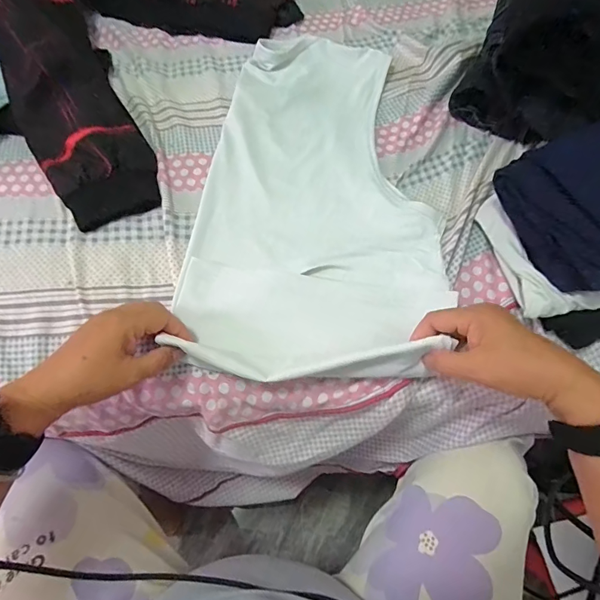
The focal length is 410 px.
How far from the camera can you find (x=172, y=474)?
0.548 meters

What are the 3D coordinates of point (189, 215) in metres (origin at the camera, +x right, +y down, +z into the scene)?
(-0.125, -0.096, 0.467)

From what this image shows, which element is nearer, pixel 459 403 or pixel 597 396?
pixel 597 396

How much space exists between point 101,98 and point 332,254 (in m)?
0.341

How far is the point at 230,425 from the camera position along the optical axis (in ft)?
1.332

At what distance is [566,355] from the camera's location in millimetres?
290

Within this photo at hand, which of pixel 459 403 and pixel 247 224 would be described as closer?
pixel 459 403

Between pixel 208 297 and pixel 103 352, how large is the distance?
116 mm

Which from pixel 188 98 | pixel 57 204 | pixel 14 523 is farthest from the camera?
pixel 188 98

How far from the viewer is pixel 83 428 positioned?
0.412 m

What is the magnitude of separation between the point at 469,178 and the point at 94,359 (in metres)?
0.438

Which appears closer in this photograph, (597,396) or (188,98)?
(597,396)

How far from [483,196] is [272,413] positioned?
332mm

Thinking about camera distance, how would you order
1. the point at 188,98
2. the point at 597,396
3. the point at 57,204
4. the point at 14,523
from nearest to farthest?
the point at 597,396, the point at 14,523, the point at 57,204, the point at 188,98

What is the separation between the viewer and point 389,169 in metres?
0.492

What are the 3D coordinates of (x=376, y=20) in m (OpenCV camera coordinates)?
(0.117, -0.425, 0.626)

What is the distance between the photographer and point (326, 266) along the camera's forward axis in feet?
1.405

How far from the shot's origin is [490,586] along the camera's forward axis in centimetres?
37.2

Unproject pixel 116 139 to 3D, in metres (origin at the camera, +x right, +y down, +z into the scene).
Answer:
(-0.205, -0.180, 0.460)

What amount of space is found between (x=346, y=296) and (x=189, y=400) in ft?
0.608

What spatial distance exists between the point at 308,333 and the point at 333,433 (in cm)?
11.2

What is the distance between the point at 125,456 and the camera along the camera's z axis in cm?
49.1

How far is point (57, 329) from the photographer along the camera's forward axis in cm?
40.0
